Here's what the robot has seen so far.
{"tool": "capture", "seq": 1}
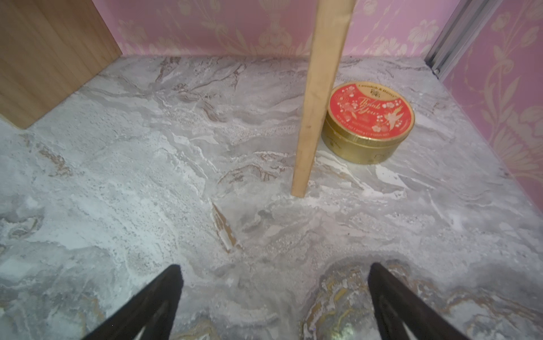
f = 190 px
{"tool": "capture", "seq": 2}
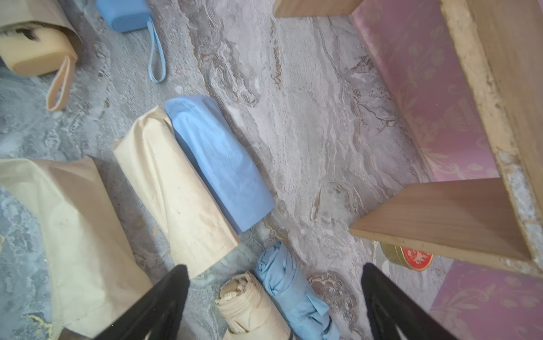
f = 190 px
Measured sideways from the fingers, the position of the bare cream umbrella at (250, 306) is 2.4 centimeters to the left.
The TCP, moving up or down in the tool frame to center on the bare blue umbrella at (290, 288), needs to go 14.4 centimeters down.
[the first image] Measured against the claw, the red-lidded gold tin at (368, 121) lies right.
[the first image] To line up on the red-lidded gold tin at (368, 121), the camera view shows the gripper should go up.
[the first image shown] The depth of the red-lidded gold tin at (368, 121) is 20.9 centimeters.
